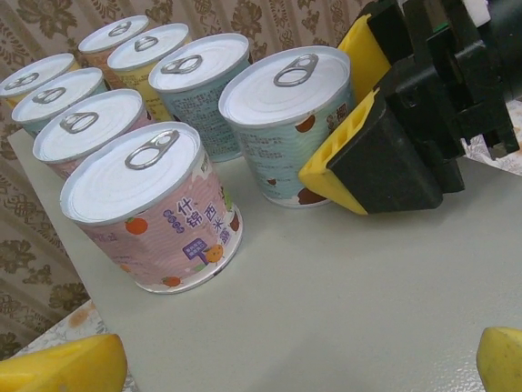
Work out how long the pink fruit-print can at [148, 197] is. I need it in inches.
3.7
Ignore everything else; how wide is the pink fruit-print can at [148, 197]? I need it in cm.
6.6
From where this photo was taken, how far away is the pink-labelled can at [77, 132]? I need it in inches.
8.9
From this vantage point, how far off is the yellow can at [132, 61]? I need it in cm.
28.5
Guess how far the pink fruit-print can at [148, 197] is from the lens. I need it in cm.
15.6
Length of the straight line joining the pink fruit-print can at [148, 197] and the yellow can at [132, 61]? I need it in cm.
18.7
